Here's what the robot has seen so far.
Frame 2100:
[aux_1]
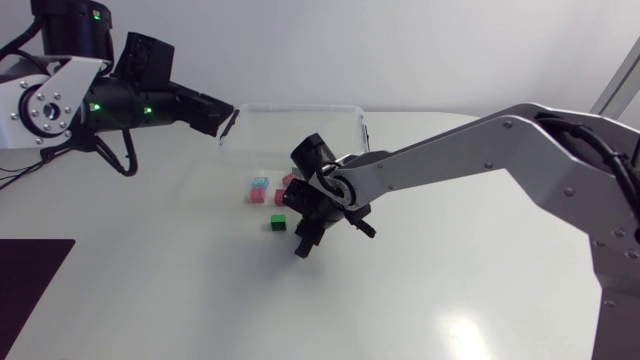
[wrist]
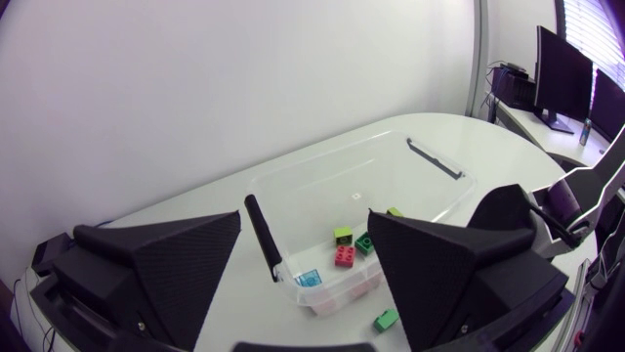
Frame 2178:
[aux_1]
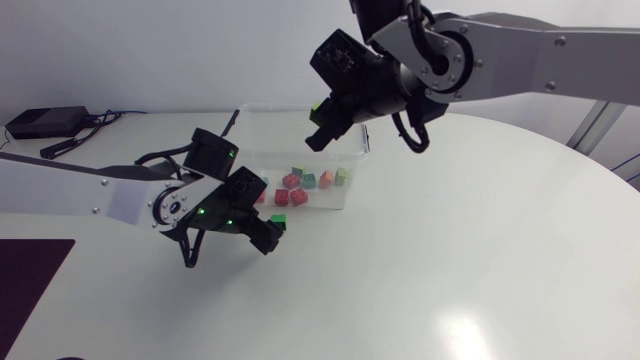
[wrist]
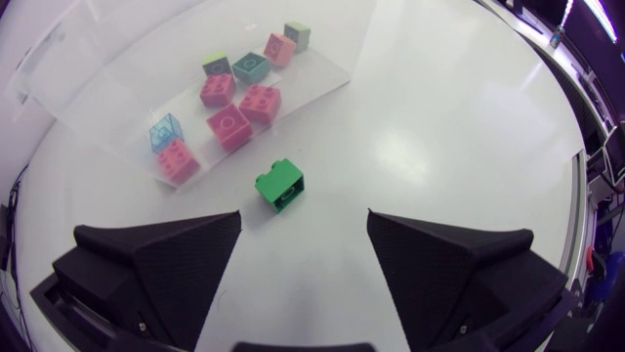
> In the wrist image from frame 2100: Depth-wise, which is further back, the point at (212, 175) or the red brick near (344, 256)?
the point at (212, 175)
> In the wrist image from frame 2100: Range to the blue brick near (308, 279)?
31.7 centimeters
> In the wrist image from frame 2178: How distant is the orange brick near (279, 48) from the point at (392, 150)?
13.6 centimeters
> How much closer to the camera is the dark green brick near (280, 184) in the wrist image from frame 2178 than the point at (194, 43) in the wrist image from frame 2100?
26.9 centimeters
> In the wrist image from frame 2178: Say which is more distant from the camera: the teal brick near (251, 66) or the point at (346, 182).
the point at (346, 182)
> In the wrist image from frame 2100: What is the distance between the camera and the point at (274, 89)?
58.1 centimeters
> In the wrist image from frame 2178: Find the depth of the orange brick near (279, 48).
13.8 centimeters
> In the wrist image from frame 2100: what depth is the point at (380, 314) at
26.5 centimeters
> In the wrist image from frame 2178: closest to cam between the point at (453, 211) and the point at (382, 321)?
the point at (382, 321)
